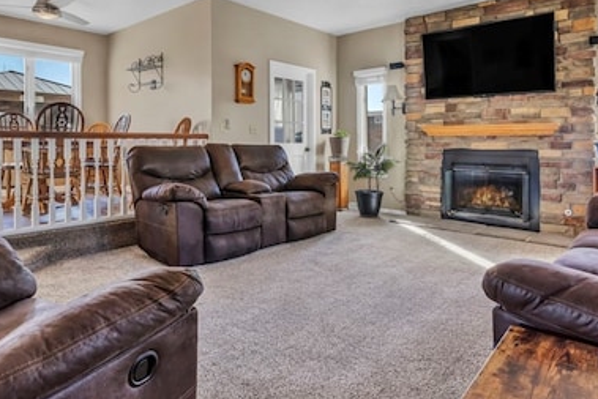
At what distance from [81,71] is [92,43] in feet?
1.63

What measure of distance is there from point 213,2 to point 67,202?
284 cm

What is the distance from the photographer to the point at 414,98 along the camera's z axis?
581 centimetres

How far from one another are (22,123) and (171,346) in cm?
511

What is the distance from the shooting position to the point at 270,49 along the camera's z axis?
5.68 metres

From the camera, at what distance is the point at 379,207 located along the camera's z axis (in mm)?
5811

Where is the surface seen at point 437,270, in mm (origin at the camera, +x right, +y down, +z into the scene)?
(1051, 522, 3373)

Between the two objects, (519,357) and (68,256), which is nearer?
(519,357)

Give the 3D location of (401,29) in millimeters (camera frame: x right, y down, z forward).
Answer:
(1461, -2447, 5970)

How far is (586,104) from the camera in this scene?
453 centimetres

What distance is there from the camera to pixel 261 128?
568 centimetres

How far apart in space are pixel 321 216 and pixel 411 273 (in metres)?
1.39

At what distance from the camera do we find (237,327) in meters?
2.35

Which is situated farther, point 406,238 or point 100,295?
point 406,238

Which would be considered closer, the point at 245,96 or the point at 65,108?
the point at 65,108

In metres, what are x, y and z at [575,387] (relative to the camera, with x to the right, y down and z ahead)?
(0.59, 0.40, 0.98)

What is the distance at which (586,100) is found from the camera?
4.53m

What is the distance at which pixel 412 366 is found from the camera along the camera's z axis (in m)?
1.98

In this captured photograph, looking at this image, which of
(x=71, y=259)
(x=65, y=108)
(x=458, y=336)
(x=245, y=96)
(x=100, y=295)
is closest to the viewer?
(x=100, y=295)

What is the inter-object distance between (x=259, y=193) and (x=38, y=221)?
187 cm

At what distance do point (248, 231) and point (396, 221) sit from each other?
2.31 m

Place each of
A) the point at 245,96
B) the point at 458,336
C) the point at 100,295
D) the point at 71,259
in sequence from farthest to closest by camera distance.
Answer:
the point at 245,96
the point at 71,259
the point at 458,336
the point at 100,295

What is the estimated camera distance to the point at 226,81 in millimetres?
5173
